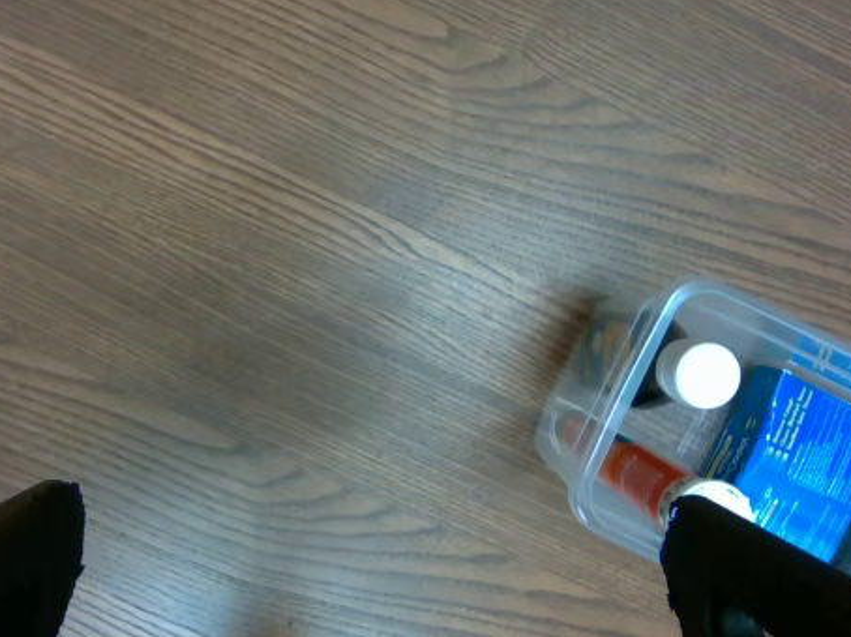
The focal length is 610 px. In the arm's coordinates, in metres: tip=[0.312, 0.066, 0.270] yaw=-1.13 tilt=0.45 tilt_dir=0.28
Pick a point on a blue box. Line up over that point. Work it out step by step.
Blue box: pixel (801, 450)
Where the gripper would land: (337, 349)
Gap right in the image ~ 0.273 m
Gap up in the image ~ -0.056 m
Image right, in the arm's axes = (cos(yaw), sin(yaw)) = (cos(-1.13), sin(-1.13)) = (0.427, -0.904)
Image up, in the arm's axes = (-sin(yaw), cos(yaw)) = (0.904, 0.427)
Move = gap right * image right + gap up * image up = 0.273 * (0.427, -0.904) + (-0.056) * (0.904, 0.427) = (0.066, -0.271) m
New position = tip + move = (0.312, 0.066) + (0.066, -0.271) = (0.378, -0.205) m
Distance to move = sqrt(0.066**2 + (-0.271)**2) = 0.279 m
Lined up before the move (within 0.02 m)? 0.279 >= 0.02, so no
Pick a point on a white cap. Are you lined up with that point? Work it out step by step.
White cap: pixel (696, 364)
Where the gripper would land: (337, 349)
Gap right in the image ~ 0.155 m
Gap up in the image ~ 0.004 m
Image right, in the arm's axes = (cos(yaw), sin(yaw)) = (cos(-1.13), sin(-1.13)) = (0.427, -0.904)
Image up, in the arm's axes = (-sin(yaw), cos(yaw)) = (0.904, 0.427)
Move = gap right * image right + gap up * image up = 0.155 * (0.427, -0.904) + 0.004 * (0.904, 0.427) = (0.070, -0.138) m
New position = tip + move = (0.312, 0.066) + (0.070, -0.138) = (0.382, -0.072) m
Distance to move = sqrt(0.070**2 + (-0.138)**2) = 0.155 m
Lined up (within 0.02 m)? 0.155 >= 0.02, so no
